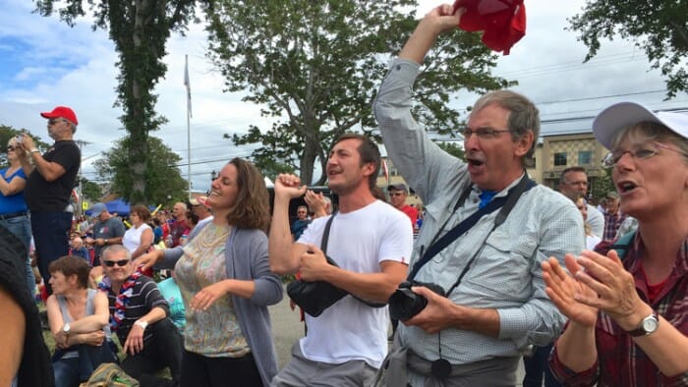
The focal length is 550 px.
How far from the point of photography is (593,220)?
17.8ft

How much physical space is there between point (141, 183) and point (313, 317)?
51.4 feet

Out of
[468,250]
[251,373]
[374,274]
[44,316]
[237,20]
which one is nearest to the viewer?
[468,250]

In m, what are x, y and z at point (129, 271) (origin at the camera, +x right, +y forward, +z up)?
(-1.95, 4.96, -0.71)

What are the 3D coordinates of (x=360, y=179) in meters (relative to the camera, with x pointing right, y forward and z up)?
(0.09, 2.98, 0.08)

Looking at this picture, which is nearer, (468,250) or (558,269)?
(558,269)

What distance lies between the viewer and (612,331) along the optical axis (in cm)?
172

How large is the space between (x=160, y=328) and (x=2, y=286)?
3.85 meters

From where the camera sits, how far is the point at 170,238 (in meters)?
12.7

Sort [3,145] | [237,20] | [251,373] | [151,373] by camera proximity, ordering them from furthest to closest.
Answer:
1. [3,145]
2. [237,20]
3. [151,373]
4. [251,373]

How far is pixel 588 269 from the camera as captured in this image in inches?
52.0

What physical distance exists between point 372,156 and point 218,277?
1.18 meters

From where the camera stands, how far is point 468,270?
1974 mm

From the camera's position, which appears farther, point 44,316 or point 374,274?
point 44,316

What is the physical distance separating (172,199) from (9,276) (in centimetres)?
6526

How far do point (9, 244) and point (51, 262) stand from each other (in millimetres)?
4080

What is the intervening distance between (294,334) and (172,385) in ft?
8.16

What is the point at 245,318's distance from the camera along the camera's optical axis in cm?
324

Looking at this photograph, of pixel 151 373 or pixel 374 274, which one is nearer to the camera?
pixel 374 274

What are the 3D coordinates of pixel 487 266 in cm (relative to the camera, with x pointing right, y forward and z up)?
(51, 194, -26)

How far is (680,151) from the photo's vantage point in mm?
1613

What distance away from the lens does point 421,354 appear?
2.04 meters

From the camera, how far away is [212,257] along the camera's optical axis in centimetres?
336
